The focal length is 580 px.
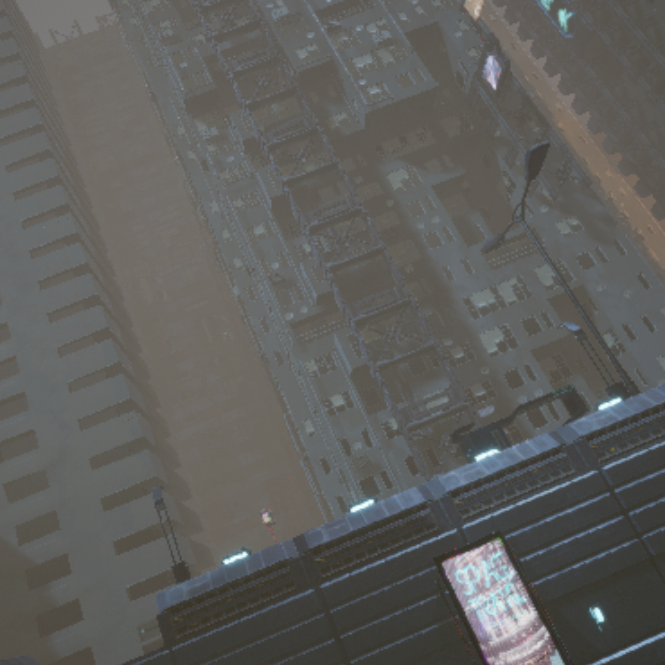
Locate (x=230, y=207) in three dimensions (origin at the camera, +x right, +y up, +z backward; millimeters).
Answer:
(-8159, 9482, -45945)

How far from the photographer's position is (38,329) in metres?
41.1

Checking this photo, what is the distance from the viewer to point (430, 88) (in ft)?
154

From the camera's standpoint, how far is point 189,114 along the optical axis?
5002 cm

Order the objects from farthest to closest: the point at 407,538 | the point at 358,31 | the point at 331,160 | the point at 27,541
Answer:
1. the point at 358,31
2. the point at 331,160
3. the point at 27,541
4. the point at 407,538

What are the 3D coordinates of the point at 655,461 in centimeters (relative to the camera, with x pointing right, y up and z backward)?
(1250, -520, -2336)

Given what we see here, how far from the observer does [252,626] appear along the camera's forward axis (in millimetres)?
20233

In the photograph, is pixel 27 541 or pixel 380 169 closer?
pixel 27 541

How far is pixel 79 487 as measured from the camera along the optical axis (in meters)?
36.1

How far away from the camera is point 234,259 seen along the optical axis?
47.6m

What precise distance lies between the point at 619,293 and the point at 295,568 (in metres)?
32.4

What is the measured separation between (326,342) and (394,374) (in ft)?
17.4

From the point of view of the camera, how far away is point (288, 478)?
6838 centimetres

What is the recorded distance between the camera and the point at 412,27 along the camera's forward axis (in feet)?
163

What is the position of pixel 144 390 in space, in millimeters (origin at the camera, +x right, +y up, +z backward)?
(-15921, -5072, -46849)

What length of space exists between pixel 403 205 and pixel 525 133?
1167 centimetres

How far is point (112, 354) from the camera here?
4026cm

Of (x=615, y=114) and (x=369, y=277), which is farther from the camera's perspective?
(x=615, y=114)

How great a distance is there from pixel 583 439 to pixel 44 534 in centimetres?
3221

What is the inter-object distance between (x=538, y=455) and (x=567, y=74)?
54355mm

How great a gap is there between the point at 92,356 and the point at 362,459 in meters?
20.6

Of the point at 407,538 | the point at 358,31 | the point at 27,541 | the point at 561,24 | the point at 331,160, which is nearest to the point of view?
the point at 407,538

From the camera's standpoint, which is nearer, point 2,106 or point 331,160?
point 331,160
